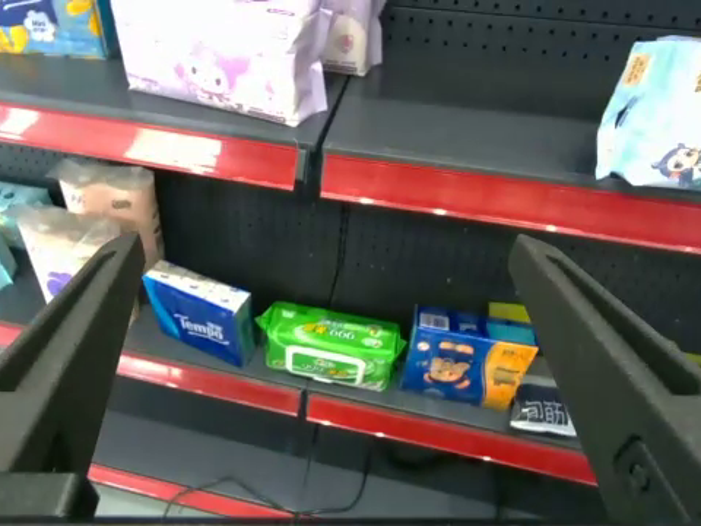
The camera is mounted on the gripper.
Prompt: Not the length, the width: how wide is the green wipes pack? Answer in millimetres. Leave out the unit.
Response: 97

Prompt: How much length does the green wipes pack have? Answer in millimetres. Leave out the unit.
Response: 174

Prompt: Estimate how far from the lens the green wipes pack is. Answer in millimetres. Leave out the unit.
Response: 637

